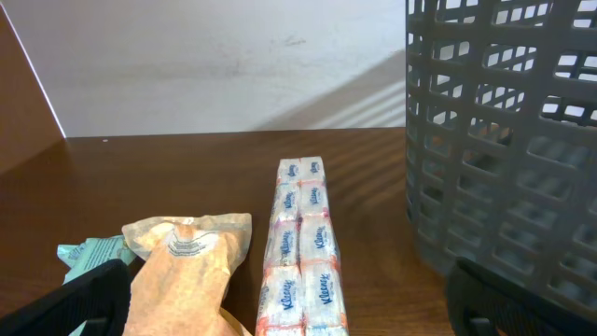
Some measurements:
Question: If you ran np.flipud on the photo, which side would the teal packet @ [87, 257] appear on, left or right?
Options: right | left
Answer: left

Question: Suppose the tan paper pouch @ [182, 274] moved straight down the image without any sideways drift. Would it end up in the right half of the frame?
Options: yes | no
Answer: no

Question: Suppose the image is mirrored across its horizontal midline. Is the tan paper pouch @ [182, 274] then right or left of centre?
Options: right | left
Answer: left

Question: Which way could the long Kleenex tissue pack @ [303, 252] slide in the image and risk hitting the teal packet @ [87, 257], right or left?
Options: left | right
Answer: left

